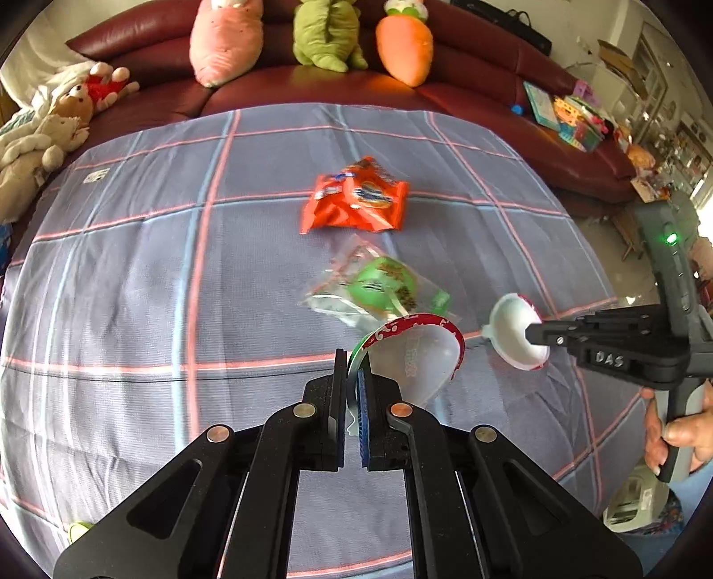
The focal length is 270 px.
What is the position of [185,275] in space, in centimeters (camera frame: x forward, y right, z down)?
(19.3, -13.1, -1.2)

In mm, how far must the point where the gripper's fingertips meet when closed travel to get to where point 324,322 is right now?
63

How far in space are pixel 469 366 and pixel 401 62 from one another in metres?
1.071

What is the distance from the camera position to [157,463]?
0.118 m

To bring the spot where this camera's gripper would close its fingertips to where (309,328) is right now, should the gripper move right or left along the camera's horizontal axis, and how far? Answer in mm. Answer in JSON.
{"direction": "left", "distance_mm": 27}

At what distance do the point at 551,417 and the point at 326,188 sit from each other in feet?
0.917

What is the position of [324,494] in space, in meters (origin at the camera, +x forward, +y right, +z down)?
(0.131, -0.014, 0.123)

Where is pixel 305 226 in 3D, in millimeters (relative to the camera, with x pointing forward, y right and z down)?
(221, -36, -52)

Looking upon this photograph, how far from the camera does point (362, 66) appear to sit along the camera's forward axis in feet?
2.390

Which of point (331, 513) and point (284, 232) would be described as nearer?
point (331, 513)

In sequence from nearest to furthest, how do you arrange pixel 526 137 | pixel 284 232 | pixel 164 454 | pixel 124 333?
pixel 164 454, pixel 124 333, pixel 284 232, pixel 526 137

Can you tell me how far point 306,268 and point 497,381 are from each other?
17.6 centimetres

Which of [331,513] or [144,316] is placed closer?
[331,513]

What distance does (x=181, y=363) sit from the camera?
15.8cm

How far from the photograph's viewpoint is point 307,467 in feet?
0.204

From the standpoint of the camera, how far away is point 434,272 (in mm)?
229

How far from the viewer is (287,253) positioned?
0.217m

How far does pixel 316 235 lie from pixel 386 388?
168 millimetres

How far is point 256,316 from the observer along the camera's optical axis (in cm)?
18.5

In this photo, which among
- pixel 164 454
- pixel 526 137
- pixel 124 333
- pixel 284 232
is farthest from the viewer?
pixel 526 137

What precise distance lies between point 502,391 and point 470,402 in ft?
0.110

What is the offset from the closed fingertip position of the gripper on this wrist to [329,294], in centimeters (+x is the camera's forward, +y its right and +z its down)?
(3.9, -1.1, -3.2)

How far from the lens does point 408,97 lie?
2.259ft

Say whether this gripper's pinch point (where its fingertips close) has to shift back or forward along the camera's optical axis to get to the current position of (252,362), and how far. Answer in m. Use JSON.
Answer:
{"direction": "forward", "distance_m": 0.038}

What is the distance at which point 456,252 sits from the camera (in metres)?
0.246

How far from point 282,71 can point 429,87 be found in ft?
1.815

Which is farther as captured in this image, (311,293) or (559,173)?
(559,173)
